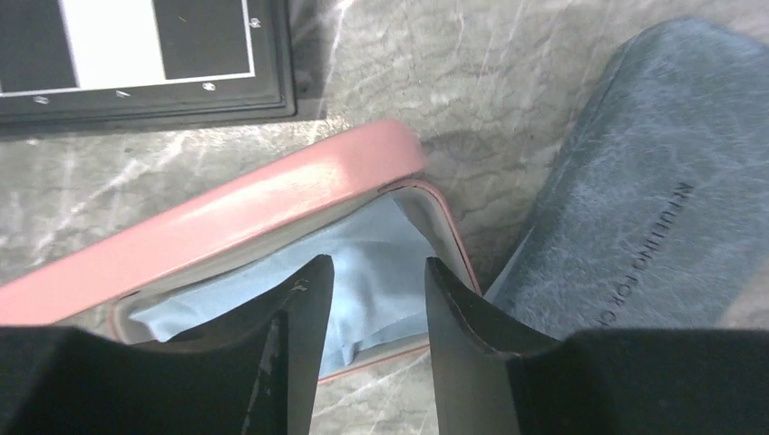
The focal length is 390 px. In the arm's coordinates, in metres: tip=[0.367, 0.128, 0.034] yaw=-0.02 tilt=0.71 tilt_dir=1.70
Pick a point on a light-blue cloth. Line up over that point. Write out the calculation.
Light-blue cloth: pixel (363, 239)
Where the gripper would land: (384, 252)
Gap right in the picture ≈ -0.009 m
Gap up in the picture ≈ 0.005 m
Picture right, in the arm's axes = (cos(yaw), sin(yaw)) = (cos(-0.02), sin(-0.02)) = (1.000, -0.020)
Picture up, in the arm's axes = (-sin(yaw), cos(yaw)) = (0.020, 1.000)
Move = gap right × picture right + gap up × picture up = -0.009 × (1.000, -0.020) + 0.005 × (0.020, 1.000) = (-0.009, 0.005) m
Goal = tip + move = (0.367, 0.128) + (-0.009, 0.005) = (0.358, 0.133) m
Length of the move = √((-0.009)² + 0.005²) = 0.010 m
Lined up to begin with (within 0.02 m)? 0.010 < 0.02, so yes
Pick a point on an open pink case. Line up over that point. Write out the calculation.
Open pink case: pixel (236, 204)
Where the gripper would land: (384, 252)
Gap right in the picture ≈ -0.022 m
Gap up in the picture ≈ 0.031 m
Picture right, in the arm's axes = (cos(yaw), sin(yaw)) = (cos(-0.02), sin(-0.02)) = (1.000, -0.020)
Picture up, in the arm's axes = (-sin(yaw), cos(yaw)) = (0.020, 1.000)
Move = gap right × picture right + gap up × picture up = -0.022 × (1.000, -0.020) + 0.031 × (0.020, 1.000) = (-0.021, 0.031) m
Goal = tip + move = (0.367, 0.128) + (-0.021, 0.031) = (0.346, 0.159) m
Length of the move = √((-0.021)² + 0.031²) = 0.037 m
Lined up to begin with (within 0.02 m)? 0.037 ≥ 0.02, so no
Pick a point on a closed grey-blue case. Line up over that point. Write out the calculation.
Closed grey-blue case: pixel (645, 190)
Where the gripper would land: (384, 252)
Gap right in the picture ≈ 0.088 m
Gap up in the picture ≈ 0.030 m
Picture right, in the arm's axes = (cos(yaw), sin(yaw)) = (cos(-0.02), sin(-0.02)) = (1.000, -0.020)
Picture up, in the arm's axes = (-sin(yaw), cos(yaw)) = (0.020, 1.000)
Move = gap right × picture right + gap up × picture up = 0.088 × (1.000, -0.020) + 0.030 × (0.020, 1.000) = (0.089, 0.028) m
Goal = tip + move = (0.367, 0.128) + (0.089, 0.028) = (0.456, 0.156) m
Length of the move = √(0.089² + 0.028²) = 0.093 m
Lined up to begin with (within 0.02 m)? 0.093 ≥ 0.02, so no
